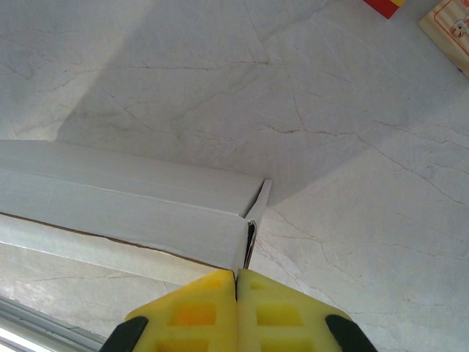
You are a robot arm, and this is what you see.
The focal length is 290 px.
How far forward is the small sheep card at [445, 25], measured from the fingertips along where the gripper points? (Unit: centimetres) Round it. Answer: Roughly 14 centimetres ahead of the tips.
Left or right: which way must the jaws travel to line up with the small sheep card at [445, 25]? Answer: The small sheep card at [445, 25]? right.
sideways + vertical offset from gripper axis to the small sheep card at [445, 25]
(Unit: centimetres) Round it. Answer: Shift 13 centimetres right and 8 centimetres up.
